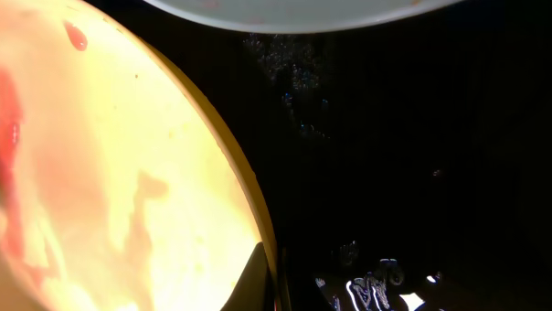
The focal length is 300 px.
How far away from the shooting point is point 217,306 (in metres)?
0.116

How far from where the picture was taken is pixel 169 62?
9.7 cm

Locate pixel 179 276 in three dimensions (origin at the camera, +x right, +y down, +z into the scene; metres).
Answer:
(-0.041, 0.051, 0.123)

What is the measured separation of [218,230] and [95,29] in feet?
0.278

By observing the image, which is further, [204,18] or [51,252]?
[51,252]

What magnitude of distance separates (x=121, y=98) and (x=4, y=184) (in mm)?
96

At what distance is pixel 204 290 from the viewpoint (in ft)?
0.388

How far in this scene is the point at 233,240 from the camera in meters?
0.106

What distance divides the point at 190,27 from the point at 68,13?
0.162ft

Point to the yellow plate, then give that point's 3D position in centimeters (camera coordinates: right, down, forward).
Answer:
[135, 121], at (-5.3, -1.3, 11.0)

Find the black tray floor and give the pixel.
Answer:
(418, 157)

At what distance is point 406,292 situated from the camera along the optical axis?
8.9 cm

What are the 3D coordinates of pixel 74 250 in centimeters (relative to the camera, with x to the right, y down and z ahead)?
(-10.2, 4.8, 14.6)

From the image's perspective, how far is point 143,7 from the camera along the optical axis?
0.326 ft

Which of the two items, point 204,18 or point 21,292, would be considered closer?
point 204,18

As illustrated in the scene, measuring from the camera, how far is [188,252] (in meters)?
0.118

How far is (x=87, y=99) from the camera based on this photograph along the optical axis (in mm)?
117

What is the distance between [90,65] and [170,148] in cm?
4.5
